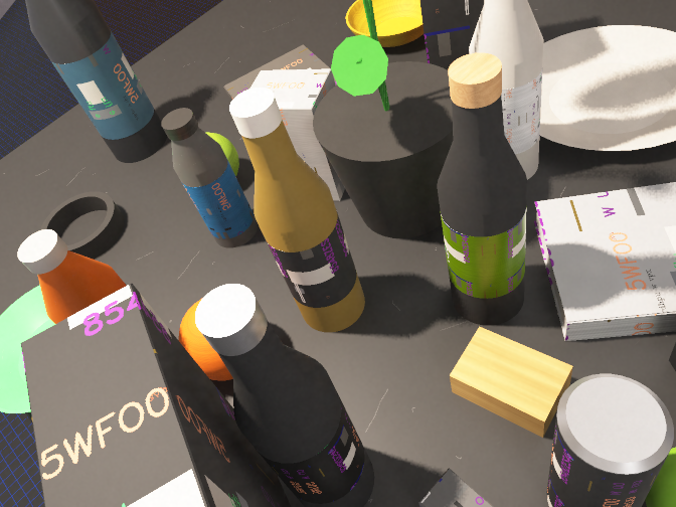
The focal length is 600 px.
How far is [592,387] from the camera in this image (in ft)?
1.037

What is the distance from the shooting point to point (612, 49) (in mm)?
675

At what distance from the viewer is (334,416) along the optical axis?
0.344 metres

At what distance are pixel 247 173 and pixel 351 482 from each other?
1.329ft

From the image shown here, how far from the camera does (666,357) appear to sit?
0.455m

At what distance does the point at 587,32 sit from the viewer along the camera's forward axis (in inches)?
27.04

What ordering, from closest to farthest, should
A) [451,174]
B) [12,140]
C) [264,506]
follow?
[264,506]
[451,174]
[12,140]

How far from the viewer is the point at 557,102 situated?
650 mm

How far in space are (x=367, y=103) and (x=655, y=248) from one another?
0.264 metres

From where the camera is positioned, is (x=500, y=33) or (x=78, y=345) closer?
(x=78, y=345)

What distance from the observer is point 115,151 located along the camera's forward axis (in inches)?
29.74

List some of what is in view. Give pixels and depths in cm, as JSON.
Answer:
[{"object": "block", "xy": [511, 380], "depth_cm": 44.0}, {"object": "can", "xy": [608, 443], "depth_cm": 29.7}, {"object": "bottle", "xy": [286, 403], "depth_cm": 31.4}]

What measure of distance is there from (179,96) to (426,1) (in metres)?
0.397

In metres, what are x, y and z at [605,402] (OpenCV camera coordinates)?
(0.136, 0.076, 0.310)

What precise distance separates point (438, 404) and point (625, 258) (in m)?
0.189

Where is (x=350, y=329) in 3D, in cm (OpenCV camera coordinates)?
(1.1, 6.7, 53.1)

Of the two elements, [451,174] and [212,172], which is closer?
[451,174]

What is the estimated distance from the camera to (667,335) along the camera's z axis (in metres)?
0.466
